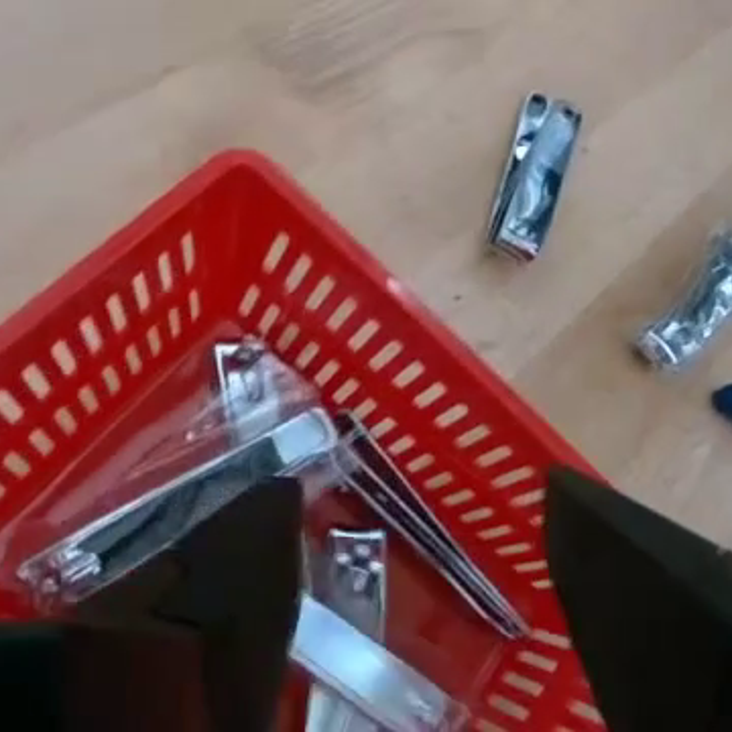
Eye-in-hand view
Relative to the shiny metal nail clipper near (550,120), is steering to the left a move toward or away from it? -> away from
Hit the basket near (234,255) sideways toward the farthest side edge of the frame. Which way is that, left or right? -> right
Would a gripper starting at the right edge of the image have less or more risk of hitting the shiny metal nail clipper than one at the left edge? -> more
